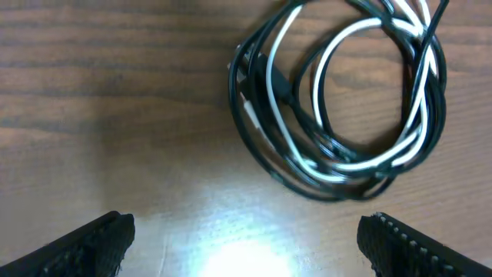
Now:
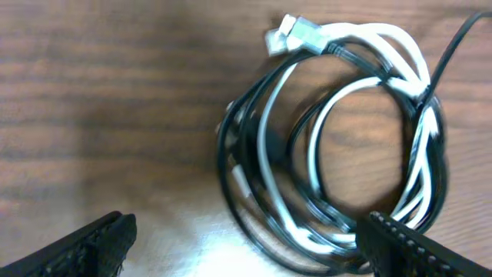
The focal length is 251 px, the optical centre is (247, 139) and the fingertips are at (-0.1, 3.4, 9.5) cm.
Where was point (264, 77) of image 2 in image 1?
[269, 19]
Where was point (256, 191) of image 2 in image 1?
[265, 127]
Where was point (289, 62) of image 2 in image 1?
[294, 4]
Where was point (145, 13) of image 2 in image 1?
out of view
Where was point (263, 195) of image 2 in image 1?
[272, 131]
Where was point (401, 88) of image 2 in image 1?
[404, 27]
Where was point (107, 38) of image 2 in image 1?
out of view
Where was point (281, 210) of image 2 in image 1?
[288, 143]
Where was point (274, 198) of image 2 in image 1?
[281, 133]
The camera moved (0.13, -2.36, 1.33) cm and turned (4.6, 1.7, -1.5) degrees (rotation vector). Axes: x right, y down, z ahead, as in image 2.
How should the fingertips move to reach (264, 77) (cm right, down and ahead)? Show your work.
Match in image 1: (269, 19)
Lens distortion: small
Without the rotation = (269, 19) rotated by (-4.6, -1.7, 1.5) degrees = (264, 44)
Disparity in y = 44 − 77 = -33 px
Pixels from centre = 44 − 139 = -95 px
Depth = (focal length × move down − pixels from centre × move ahead) ÷ disparity = (251 × (-2.36) − (-95) × 1.33) ÷ (-33) = (-592.36 − (-126.35)) ÷ (-33) = -466.01 ÷ (-33) = 14.1 cm
Right of the camera = (x − centre x) × depth ÷ focal length = (264 − 247) × 14.1 ÷ 251 = 1.0 cm
Down from the camera = (y − centre y) × depth ÷ focal length = (77 − 139) × 14.1 ÷ 251 = -3.5 cm
From the fingertips = (right, down, depth) − fingertips = (1.0, -3.5, 14.1) − (-0.1, 3.4, 9.5) = (1.1, -6.9, 4.6) cm
Between the fingers? no
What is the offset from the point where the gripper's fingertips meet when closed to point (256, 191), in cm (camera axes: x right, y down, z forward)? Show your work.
Match in image 1: (265, 127)
Lens distortion: small
Without the rotation = (265, 127) rotated by (-4.6, -1.7, 1.5) degrees = (258, 148)
Disparity in y = 148 − 191 = -43 px
Pixels from centre = 148 − 139 = 9 px
Depth = (focal length × move down − pixels from centre × move ahead) ÷ disparity = (251 × (-2.36) − 9 × 1.33) ÷ (-43) = (-592.36 − 11.97) ÷ (-43) = -604.33 ÷ (-43) = 14.1 cm
Right of the camera = (x − centre x) × depth ÷ focal length = (256 − 247) × 14.1 ÷ 251 = 0.5 cm
Down from the camera = (y − centre y) × depth ÷ focal length = (191 − 139) × 14.1 ÷ 251 = 2.9 cm
From the fingertips = (right, down, depth) − fingertips = (0.5, 2.9, 14.1) − (-0.1, 3.4, 9.5) = (0.6, -0.5, 4.6) cm
Between the fingers? no
